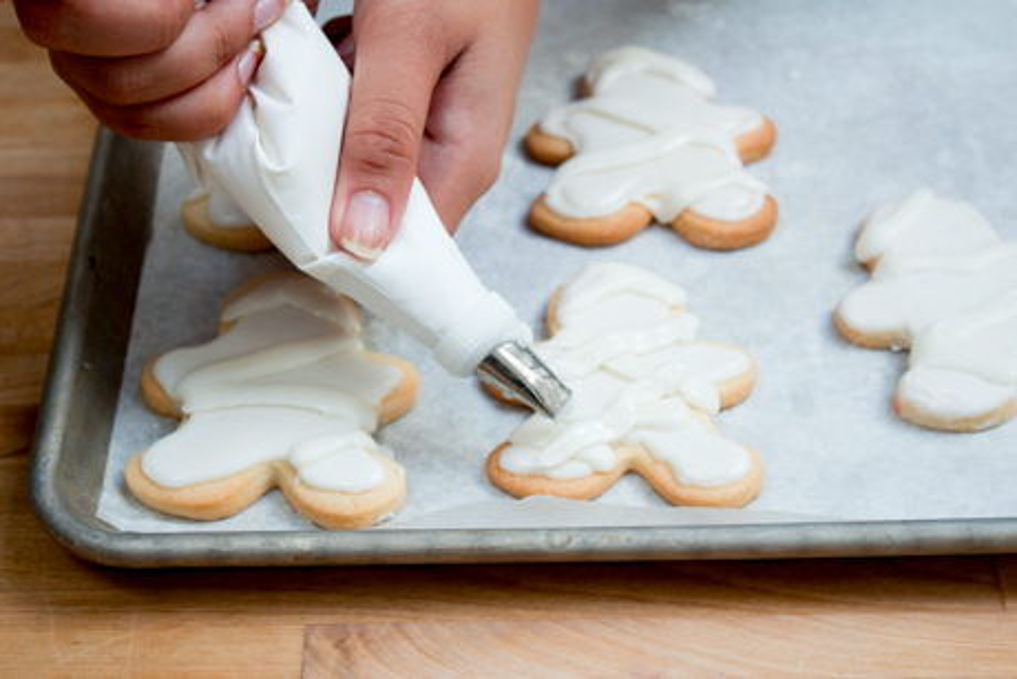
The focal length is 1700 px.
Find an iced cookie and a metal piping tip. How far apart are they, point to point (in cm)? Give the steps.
Iced cookie: at (277, 412), depth ≈ 46.4 cm
Metal piping tip: at (525, 379), depth ≈ 43.3 cm
Gap in the image plane ≈ 6.8 cm
Depth gap = 46.4 − 43.3 = 3.1 cm
Distance = √(gap in the image plane² + depth gap²) = √(6.8² + 3.1²) = 7.5 cm
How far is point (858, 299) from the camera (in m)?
0.49
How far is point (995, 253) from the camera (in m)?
0.49
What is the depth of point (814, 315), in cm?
49.6
